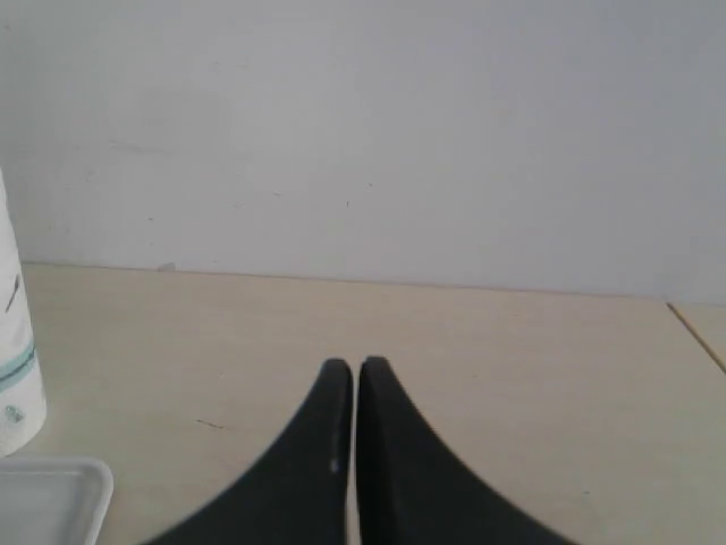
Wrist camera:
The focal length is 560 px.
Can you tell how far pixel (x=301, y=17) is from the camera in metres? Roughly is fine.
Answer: 0.54 meters.
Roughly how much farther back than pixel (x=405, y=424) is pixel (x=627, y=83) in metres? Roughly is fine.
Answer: 0.47 meters.
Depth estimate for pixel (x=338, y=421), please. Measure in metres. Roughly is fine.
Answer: 0.09 meters.
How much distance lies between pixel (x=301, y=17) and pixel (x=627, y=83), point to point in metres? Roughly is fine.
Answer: 0.33 meters.
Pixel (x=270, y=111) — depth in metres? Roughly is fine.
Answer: 0.58 meters.
